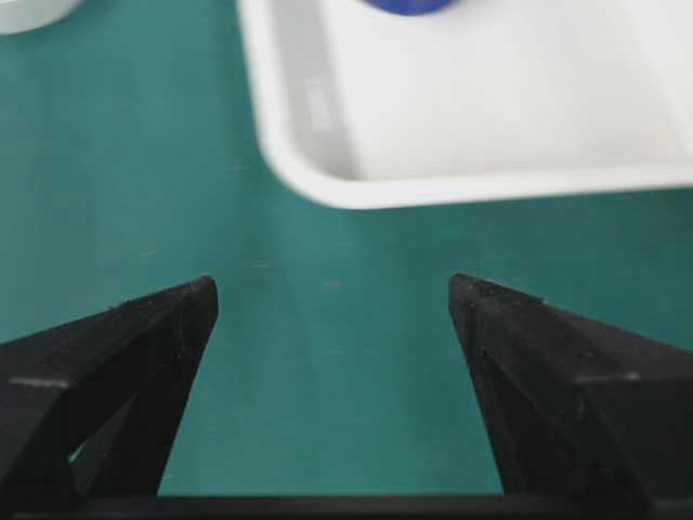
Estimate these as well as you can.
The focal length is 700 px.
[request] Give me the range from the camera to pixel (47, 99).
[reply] Close to 29.7 centimetres.
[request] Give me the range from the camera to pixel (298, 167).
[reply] Close to 25.1 centimetres.
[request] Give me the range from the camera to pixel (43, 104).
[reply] Close to 29.6 centimetres.
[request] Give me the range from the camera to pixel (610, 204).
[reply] Close to 31.0 centimetres.
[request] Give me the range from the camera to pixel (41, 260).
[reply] Close to 26.9 centimetres.
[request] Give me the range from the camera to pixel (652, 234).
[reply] Close to 30.6 centimetres.
